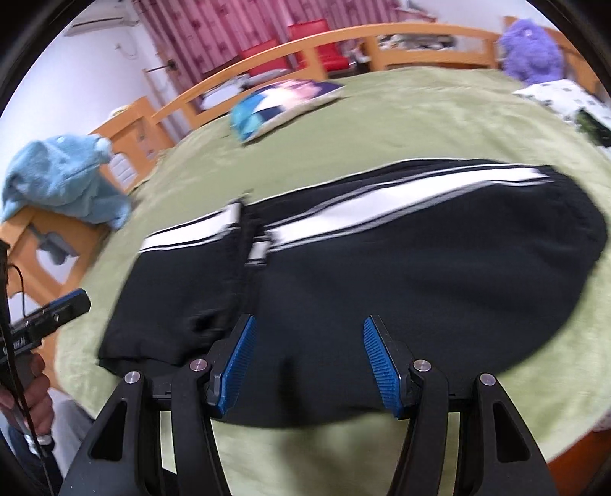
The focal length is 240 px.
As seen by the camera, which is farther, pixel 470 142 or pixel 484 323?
pixel 470 142

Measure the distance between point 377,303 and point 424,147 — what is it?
0.961ft

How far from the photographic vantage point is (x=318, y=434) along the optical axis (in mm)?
143

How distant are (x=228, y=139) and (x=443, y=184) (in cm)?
72.3

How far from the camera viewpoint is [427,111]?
1.364ft

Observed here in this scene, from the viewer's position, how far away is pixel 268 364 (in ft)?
0.603

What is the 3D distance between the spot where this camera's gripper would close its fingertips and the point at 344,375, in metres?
0.064

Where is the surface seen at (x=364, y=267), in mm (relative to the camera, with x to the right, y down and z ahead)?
(51, 7, 215)

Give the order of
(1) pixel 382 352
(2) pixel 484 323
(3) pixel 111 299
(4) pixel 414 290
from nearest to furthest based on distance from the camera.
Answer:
(1) pixel 382 352, (2) pixel 484 323, (4) pixel 414 290, (3) pixel 111 299

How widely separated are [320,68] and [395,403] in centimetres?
111.2

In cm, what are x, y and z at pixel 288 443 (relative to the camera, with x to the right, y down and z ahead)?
(-1.7, 14.5, 14.3)

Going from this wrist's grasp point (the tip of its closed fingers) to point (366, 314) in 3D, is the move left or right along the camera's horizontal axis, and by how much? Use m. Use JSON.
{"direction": "right", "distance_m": 0.045}

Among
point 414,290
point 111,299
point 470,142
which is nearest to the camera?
point 414,290

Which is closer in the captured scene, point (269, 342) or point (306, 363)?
point (306, 363)

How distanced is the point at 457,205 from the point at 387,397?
0.189 m

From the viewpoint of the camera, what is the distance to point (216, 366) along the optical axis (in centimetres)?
7.6

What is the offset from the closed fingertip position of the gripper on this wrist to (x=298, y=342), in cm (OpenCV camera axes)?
(-1.1, 3.4, 6.0)

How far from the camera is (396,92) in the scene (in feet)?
1.788

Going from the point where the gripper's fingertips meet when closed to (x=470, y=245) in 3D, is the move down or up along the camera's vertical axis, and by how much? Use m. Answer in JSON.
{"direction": "up", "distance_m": 0.049}

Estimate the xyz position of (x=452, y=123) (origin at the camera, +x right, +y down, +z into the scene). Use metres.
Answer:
(0.289, -0.276, 0.354)

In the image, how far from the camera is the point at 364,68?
1310mm

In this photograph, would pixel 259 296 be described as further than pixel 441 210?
Yes

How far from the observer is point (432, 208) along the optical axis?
200mm

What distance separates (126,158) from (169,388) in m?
1.193

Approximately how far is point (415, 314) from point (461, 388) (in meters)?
0.110

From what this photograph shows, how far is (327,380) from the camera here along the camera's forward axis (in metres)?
0.162

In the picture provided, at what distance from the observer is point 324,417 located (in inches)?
5.82
